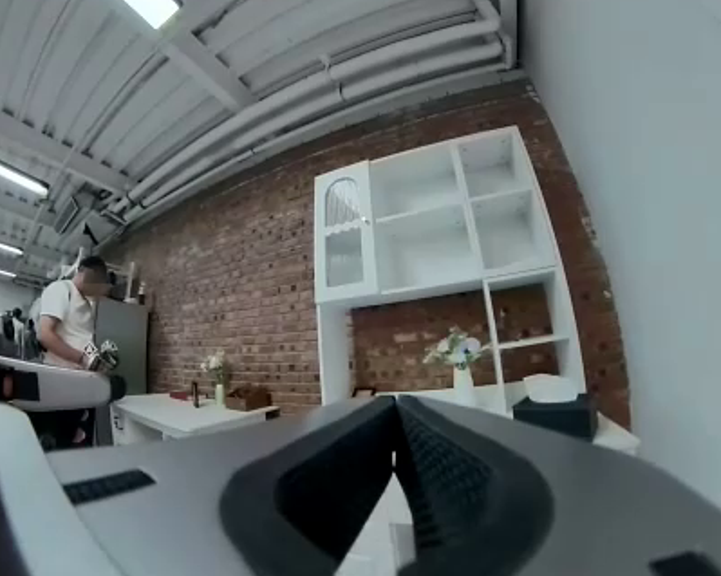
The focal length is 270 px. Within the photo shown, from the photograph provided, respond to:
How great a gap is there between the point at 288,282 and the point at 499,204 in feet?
4.128

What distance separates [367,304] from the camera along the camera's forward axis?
1316mm

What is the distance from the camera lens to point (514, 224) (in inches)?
43.94

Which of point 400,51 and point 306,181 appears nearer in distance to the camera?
point 400,51

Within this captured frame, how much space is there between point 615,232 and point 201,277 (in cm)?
263.0

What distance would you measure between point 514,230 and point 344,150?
1198 millimetres

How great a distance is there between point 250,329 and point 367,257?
3.466 ft

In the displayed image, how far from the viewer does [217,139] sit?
66.61 inches

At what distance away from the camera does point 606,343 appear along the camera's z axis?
36.40 inches

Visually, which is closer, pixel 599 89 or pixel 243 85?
pixel 599 89

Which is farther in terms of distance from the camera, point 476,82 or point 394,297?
point 476,82

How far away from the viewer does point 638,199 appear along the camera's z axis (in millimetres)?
611

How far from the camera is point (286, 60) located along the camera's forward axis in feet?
4.917

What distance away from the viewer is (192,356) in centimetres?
197.0

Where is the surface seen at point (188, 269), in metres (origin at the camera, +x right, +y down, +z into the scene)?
(-1.467, -0.131, 2.168)

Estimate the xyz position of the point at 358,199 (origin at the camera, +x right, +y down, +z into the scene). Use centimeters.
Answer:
(-1.3, -39.6, 118.4)

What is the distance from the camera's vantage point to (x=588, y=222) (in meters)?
1.020

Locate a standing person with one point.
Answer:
[69,315]
